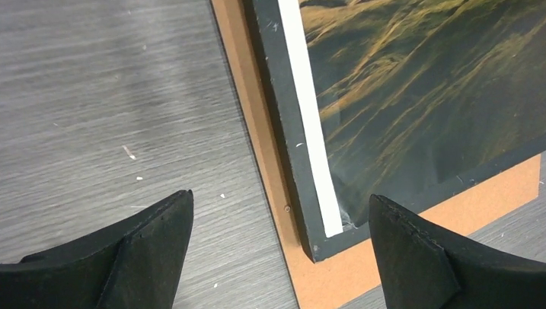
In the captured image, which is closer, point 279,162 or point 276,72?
point 276,72

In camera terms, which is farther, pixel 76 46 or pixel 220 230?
pixel 220 230

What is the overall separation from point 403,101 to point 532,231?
0.301 m

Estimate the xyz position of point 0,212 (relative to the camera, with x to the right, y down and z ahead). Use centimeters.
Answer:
(-15.4, 3.3, 18.9)

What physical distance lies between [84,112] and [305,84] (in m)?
0.131

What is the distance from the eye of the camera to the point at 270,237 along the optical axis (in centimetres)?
25.7

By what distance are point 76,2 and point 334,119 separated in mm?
163

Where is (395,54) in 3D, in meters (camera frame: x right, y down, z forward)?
(0.090, -0.073, 0.237)

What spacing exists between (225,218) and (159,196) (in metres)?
0.049

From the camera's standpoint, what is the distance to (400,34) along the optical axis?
0.775 feet

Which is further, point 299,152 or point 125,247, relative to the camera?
point 299,152

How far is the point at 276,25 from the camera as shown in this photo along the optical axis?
0.195 m

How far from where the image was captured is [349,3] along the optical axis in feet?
0.701

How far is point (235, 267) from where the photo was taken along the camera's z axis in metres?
0.253

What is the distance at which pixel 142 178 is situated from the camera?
0.692ft

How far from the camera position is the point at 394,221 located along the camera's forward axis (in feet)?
0.370

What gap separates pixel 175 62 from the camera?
0.200 m

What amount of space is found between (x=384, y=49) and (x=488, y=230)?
26.4cm

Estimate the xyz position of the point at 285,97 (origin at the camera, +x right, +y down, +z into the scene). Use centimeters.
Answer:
(0.8, -3.6, 20.6)

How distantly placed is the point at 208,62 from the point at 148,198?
95 mm

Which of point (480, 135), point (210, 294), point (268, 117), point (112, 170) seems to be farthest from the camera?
point (480, 135)

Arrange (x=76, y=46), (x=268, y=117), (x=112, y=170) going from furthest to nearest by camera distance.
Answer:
(x=268, y=117)
(x=112, y=170)
(x=76, y=46)

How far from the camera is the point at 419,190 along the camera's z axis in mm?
266
